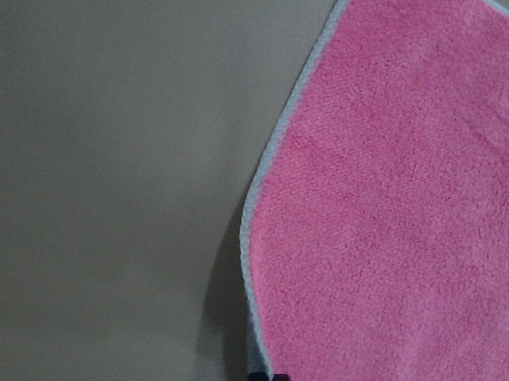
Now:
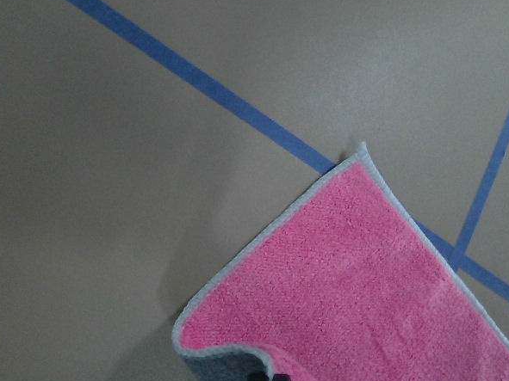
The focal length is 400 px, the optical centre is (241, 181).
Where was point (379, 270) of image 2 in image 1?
[454, 54]
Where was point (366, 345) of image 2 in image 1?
[468, 140]
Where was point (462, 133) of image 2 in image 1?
out of view
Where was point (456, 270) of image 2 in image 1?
out of view
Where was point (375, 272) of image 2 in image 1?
[451, 57]
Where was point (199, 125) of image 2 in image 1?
out of view
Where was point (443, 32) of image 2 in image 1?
out of view
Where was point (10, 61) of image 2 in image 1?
out of view
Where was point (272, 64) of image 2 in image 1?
out of view
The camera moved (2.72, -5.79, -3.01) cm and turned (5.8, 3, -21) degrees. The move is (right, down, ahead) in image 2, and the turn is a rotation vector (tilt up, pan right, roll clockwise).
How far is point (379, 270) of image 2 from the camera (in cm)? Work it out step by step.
In image 1: (454, 54)
Lens distortion: small
Without the rotation = (454, 54) rotated by (-5.8, -3, 21) degrees = (448, 176)
Shift in y = 176 - 270 = -94 px
Pixels from centre = 176 - 181 = -5 px
Depth = (focal length · move down - pixels from centre · move ahead) / shift = (400 · (-5.79) - (-5) · (-3.01)) / (-94) = (-2316 - 15.05) / (-94) = -2331.05 / (-94) = 24.8 cm
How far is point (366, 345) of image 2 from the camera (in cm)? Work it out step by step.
In image 1: (468, 140)
Lens distortion: small
Without the rotation = (468, 140) rotated by (-5.8, -3, 21) degrees = (435, 259)
Shift in y = 259 - 345 = -86 px
Pixels from centre = 259 - 181 = 78 px
Depth = (focal length · move down - pixels from centre · move ahead) / shift = (400 · (-5.79) - 78 · (-3.01)) / (-86) = (-2316 - (-234.78)) / (-86) = -2081.22 / (-86) = 24.2 cm
